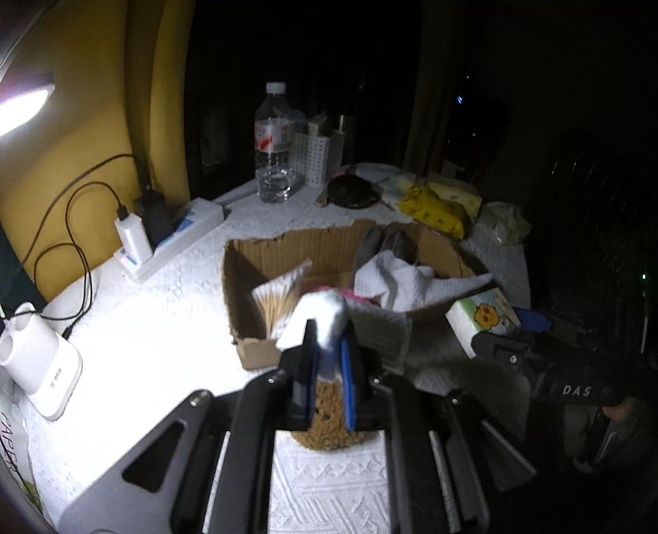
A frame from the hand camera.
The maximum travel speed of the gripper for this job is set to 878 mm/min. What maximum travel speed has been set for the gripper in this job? The maximum travel speed is set to 878 mm/min.
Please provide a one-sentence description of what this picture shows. A dark gripper holds a white item over a lamp-lit table with a white covering, on which various household items are spread.
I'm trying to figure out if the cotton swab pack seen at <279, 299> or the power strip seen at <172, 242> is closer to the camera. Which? the cotton swab pack
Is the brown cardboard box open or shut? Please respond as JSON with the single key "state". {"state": "open"}
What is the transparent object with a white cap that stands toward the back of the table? A plastic bottle
